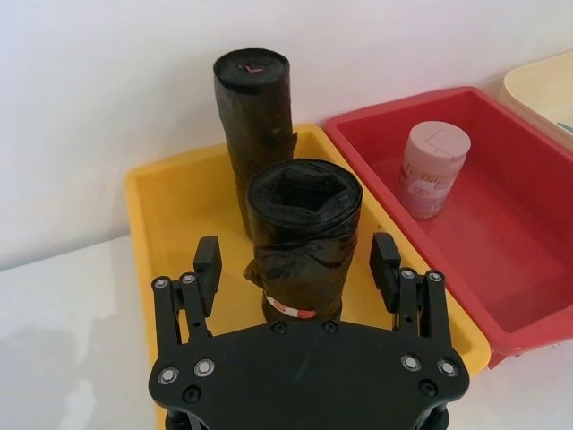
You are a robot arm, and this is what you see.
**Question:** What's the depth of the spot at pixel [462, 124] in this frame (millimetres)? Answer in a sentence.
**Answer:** The spot at pixel [462, 124] sits 399 mm from the camera.

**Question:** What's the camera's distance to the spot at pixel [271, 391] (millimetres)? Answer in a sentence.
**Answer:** The distance between the camera and the spot at pixel [271, 391] comes out to 95 mm.

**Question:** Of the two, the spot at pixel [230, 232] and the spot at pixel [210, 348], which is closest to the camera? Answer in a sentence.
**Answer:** In the comparison between the spot at pixel [230, 232] and the spot at pixel [210, 348], the closer to the camera is the spot at pixel [210, 348].

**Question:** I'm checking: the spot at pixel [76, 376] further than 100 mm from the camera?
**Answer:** yep

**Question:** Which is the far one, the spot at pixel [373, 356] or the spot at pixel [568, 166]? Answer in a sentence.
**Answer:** Between the spot at pixel [373, 356] and the spot at pixel [568, 166], the one lying at greater depth is the spot at pixel [568, 166].

